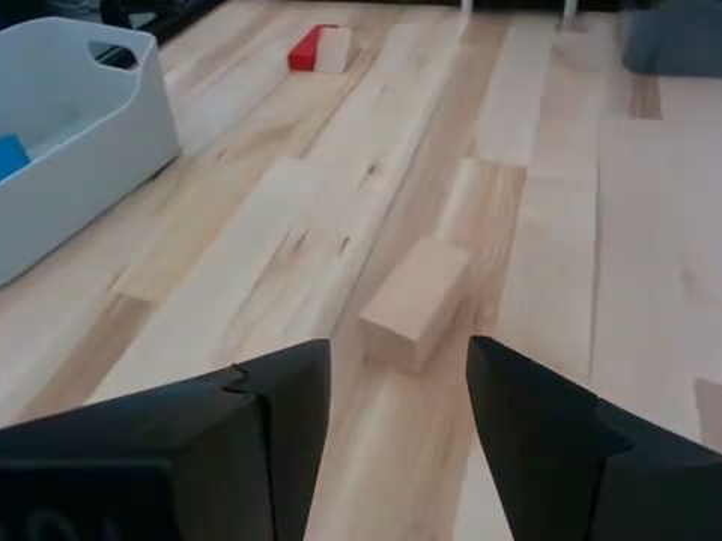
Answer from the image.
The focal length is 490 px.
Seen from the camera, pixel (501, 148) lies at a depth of 35.1cm.
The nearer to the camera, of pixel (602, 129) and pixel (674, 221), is pixel (674, 221).
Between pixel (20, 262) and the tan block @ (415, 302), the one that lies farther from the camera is pixel (20, 262).
